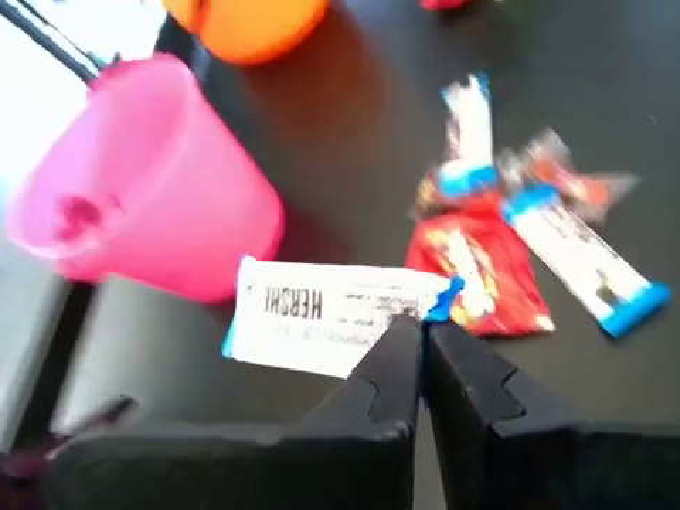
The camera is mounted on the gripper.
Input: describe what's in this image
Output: A black gripper holds a white and blue Hershey's candy bar over a dark table, with a pink bucket on the left, more wrapped candy on the right and an orange object at the top.
Input: Identify whichever of point [315, 384] and point [26, 370] lies farther from the camera.
Output: point [26, 370]
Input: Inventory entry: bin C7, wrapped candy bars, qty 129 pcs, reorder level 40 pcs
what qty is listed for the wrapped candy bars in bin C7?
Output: 129 pcs
Input: dist the white-and-blue candy bar at [340, 312] to point [21, 199]? Report lengths in meters.
Output: 0.286 m
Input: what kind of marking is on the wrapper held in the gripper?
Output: dark printed lettering
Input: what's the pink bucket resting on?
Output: a dark tabletop
Input: I'd like the distance from the camera to the white-and-blue candy bar at [340, 312]. Report lengths in meters.
Output: 0.122 m
